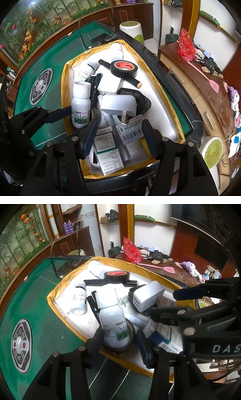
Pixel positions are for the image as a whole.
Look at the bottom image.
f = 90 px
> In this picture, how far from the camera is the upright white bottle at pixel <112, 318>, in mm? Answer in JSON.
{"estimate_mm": 111}
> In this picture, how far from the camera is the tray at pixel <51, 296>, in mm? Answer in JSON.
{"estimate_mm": 170}
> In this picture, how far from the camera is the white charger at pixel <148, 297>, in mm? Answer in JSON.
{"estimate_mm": 129}
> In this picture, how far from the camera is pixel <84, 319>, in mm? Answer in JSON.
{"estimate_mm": 180}
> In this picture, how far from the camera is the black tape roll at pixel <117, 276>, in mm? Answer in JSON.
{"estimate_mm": 194}
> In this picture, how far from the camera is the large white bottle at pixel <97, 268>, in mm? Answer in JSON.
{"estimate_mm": 217}
